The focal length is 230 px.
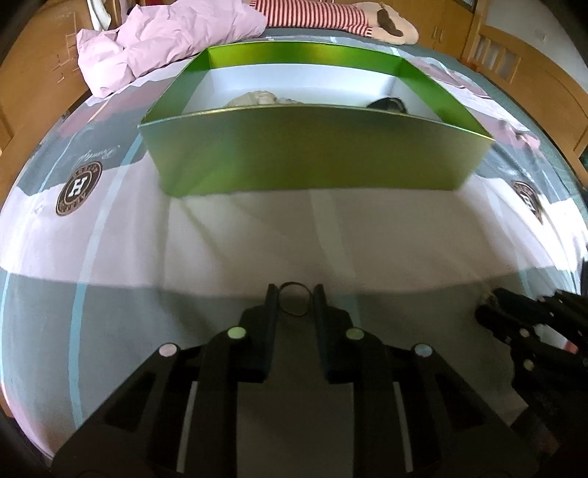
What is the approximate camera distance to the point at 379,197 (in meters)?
0.172

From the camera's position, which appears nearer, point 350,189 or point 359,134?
point 359,134

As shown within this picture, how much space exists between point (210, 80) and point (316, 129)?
210 mm

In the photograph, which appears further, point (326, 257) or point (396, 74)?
point (396, 74)

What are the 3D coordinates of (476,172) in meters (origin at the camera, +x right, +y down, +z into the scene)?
(0.226, -0.076, 0.205)

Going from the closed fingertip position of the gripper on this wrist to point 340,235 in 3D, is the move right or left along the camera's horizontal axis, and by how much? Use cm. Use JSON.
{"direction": "right", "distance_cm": 3.2}

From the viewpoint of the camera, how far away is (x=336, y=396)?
0.327 ft

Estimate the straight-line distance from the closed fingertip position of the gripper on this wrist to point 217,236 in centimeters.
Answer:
6.3

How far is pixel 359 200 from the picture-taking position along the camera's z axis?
0.554 ft

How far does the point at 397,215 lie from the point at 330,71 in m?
0.226

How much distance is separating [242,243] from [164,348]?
0.089 metres

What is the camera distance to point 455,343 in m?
0.113

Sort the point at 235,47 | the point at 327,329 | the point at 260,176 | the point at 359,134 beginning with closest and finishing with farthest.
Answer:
the point at 327,329 < the point at 359,134 < the point at 260,176 < the point at 235,47

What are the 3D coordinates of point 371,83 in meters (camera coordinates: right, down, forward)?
(0.112, -0.219, 0.262)

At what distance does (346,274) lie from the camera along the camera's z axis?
138 millimetres

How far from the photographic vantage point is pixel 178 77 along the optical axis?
0.144 metres

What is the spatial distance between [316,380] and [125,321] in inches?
4.96

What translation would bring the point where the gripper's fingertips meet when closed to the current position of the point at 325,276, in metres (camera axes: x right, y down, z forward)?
(0.019, -0.009, 0.007)

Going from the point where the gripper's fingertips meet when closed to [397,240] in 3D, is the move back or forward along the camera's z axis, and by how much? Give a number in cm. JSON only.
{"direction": "forward", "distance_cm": 2.2}

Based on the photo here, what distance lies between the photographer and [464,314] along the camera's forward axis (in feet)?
0.405

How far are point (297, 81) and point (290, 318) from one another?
290 mm

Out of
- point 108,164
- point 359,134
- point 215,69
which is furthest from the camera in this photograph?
point 215,69

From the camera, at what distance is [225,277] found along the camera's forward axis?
0.435 ft

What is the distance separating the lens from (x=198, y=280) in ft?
0.427

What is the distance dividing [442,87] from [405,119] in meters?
0.142

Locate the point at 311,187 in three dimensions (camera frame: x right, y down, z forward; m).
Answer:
(0.013, -0.036, 0.170)

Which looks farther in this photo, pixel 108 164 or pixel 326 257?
pixel 108 164
